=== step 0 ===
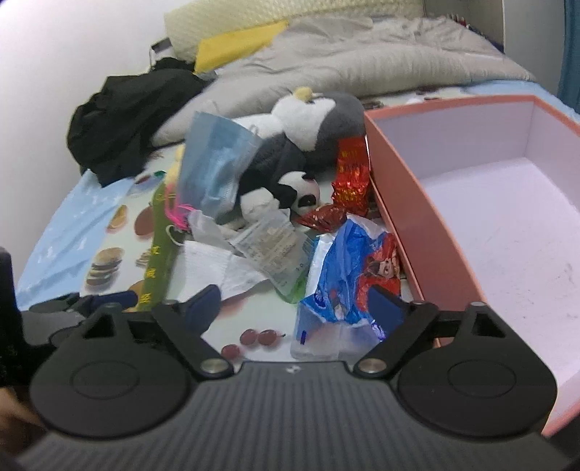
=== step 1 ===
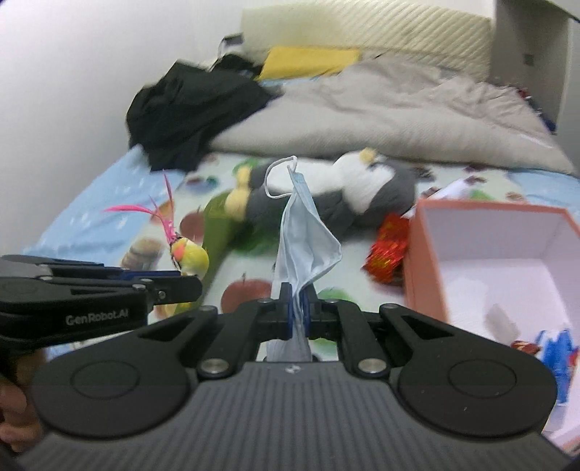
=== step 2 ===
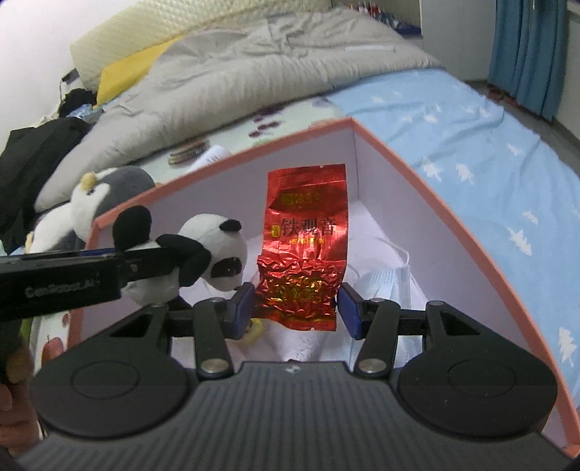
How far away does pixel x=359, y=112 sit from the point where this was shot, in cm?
47.7 centimetres
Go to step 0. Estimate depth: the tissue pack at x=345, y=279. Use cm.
22.5 centimetres
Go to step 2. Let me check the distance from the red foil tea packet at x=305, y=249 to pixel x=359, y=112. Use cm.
41.6 centimetres
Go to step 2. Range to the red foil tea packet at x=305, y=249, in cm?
15.3 centimetres
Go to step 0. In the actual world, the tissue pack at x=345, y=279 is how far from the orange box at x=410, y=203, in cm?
8.6 centimetres
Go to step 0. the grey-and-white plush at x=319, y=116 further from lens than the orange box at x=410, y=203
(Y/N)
Y
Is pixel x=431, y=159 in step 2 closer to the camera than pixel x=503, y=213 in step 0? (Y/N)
N
